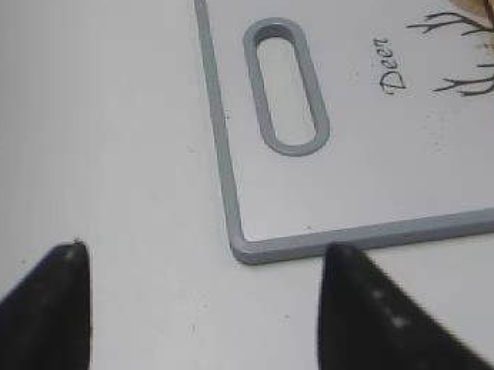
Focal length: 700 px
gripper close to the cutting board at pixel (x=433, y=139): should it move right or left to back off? left
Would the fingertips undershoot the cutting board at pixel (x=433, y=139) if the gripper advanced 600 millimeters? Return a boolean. false
